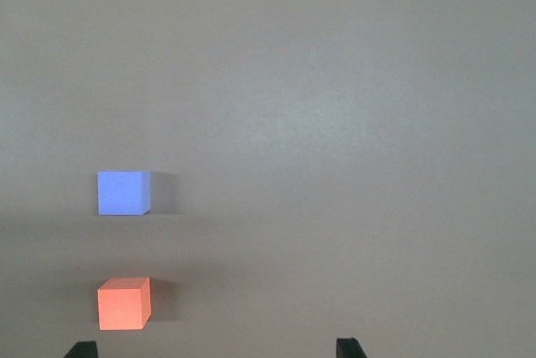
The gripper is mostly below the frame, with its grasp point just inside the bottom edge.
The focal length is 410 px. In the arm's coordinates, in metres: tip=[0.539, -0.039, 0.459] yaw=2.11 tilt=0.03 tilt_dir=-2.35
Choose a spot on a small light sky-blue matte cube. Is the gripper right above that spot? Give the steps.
Small light sky-blue matte cube: at (122, 190)
Spot straight below the gripper: (237, 213)
Gap right in the picture ≈ -0.157 m
Gap up in the picture ≈ 0.040 m
Picture right, in the arm's axes = (cos(yaw), sin(yaw)) = (cos(2.11), sin(2.11)) = (-0.513, 0.858)
Picture up, in the arm's axes = (-sin(yaw), cos(yaw)) = (-0.858, -0.513)
Move = gap right × picture right + gap up × picture up = -0.157 × (-0.513, 0.858) + 0.040 × (-0.858, -0.513) = (0.046, -0.155) m
Target = tip + move = (0.539, -0.039) + (0.046, -0.155) = (0.585, -0.194) m
Length of the move = √(0.046² + (-0.155)²) = 0.162 m
Lined up (within 0.02 m)? 0.162 ≥ 0.02, so no
